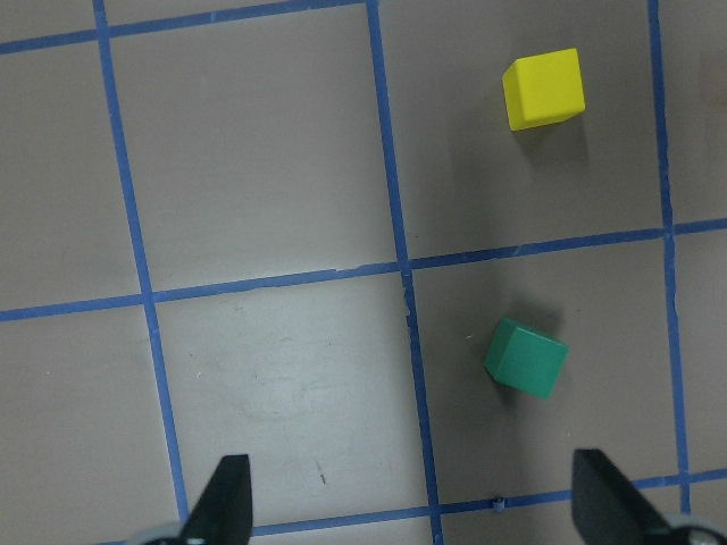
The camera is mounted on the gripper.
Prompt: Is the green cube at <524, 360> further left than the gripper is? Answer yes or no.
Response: No.

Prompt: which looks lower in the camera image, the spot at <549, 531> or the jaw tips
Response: The spot at <549, 531>.

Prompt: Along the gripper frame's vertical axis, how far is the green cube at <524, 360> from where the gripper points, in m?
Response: Down: 0.047 m.

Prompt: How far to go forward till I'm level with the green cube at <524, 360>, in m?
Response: 0.285 m.

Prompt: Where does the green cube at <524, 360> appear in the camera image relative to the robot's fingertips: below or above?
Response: Above.

